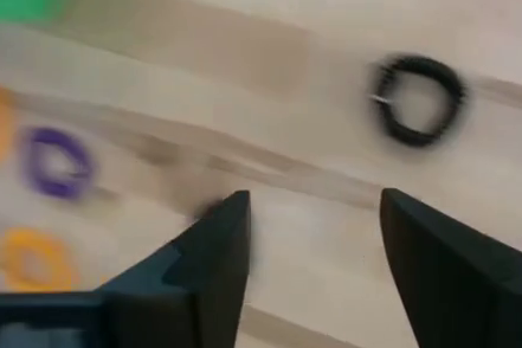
### Looking from the camera, on which side of the black spring keychain at (424, 68) would you fail to find the purple spring keychain at (45, 139), left or right?
right

### After a 180-degree roll of the camera about its lens axis, is the black spring keychain at (424, 68) pictured to the right or left of the purple spring keychain at (45, 139)?
left

### Suppose the image is a map with north at the top. Is the purple spring keychain at (45, 139) north of the black spring keychain at (424, 68)?
no

